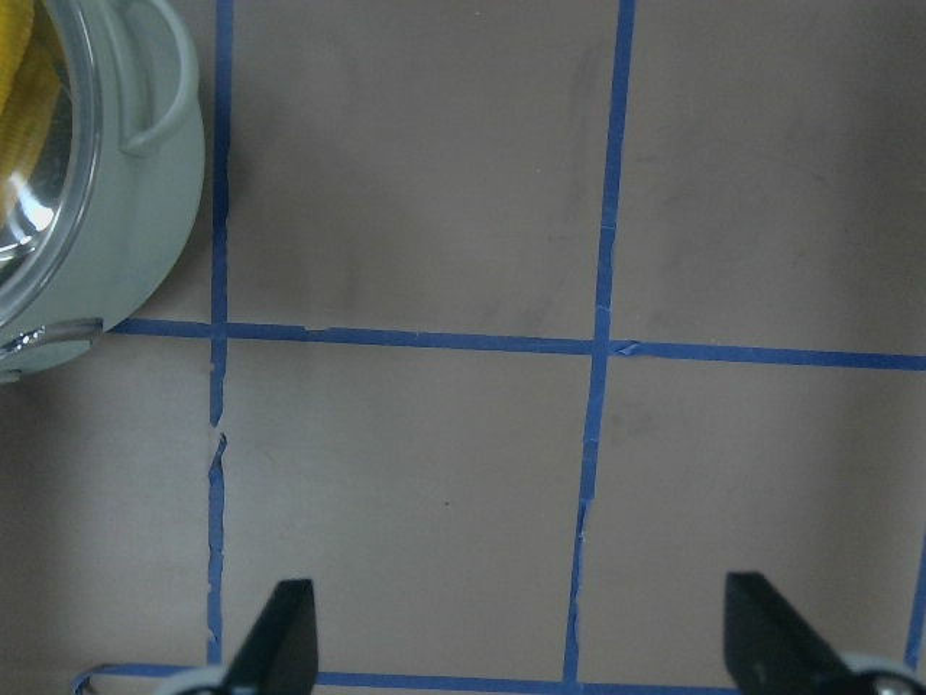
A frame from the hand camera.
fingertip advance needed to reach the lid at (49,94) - 23 cm
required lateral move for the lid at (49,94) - left
